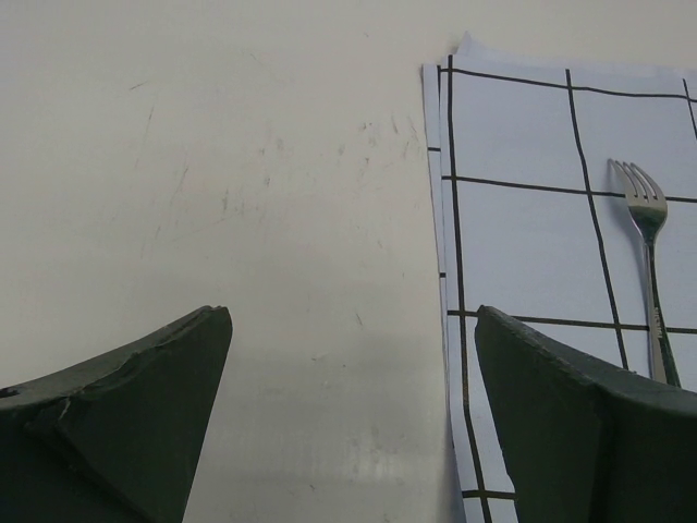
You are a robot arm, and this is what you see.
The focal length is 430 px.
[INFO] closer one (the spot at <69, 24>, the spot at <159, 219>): the spot at <159, 219>
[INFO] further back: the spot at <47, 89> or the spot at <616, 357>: the spot at <47, 89>
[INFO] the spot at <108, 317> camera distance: 20 cm
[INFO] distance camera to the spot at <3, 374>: 19 cm
